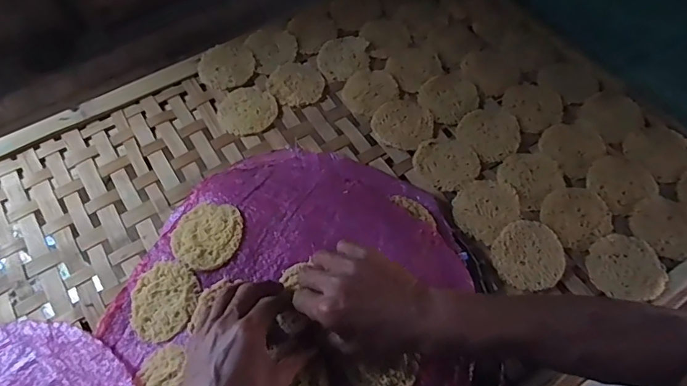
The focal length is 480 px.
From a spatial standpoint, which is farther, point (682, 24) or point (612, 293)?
point (682, 24)

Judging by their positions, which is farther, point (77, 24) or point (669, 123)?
point (77, 24)

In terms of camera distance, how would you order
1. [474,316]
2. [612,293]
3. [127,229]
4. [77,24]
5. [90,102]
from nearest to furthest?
[474,316] < [612,293] < [127,229] < [90,102] < [77,24]

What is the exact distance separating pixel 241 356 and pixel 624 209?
1.503 ft

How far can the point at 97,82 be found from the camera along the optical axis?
35.04 inches

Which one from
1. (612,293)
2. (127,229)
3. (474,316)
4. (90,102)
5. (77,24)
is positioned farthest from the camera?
(77,24)

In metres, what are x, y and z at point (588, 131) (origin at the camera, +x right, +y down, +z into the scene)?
(0.312, -0.078, 0.609)

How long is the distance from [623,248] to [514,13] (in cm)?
38.6

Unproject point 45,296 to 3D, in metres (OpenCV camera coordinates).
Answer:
(-0.335, 0.116, 0.536)

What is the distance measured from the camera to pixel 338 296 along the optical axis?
397 millimetres

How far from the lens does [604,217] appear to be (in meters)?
0.551

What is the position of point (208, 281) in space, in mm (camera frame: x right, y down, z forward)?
(-140, 91, 493)

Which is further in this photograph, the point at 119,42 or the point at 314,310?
the point at 119,42

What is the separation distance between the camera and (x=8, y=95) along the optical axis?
828 mm

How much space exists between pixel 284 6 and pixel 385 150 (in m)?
0.542

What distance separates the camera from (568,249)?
0.537 metres

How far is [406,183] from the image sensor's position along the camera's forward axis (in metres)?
0.579

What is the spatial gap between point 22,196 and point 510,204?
0.602 m

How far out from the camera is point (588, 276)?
0.523 m

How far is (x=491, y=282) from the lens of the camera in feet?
1.694

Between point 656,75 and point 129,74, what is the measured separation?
0.911m

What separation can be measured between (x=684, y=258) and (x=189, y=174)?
58.1 centimetres

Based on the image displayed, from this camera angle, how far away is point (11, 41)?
2.766 feet
